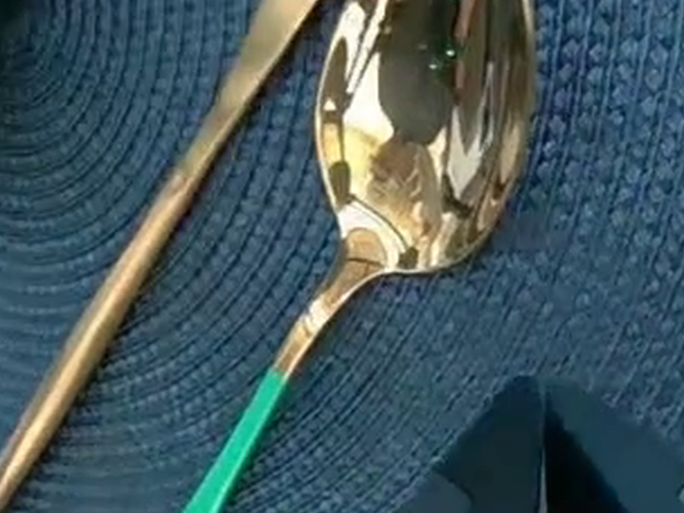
[request] Is point (446, 507) less than 10 centimetres out from the lens? Return a boolean.
[reply] true
[request] Estimate how far from the lens point (349, 343) is. Use cm. Digits only.
[reply] 15.3
[request] What's the length of the vector from point (527, 444) to point (597, 43)? Use cm. Digits only.
[reply] 8.0
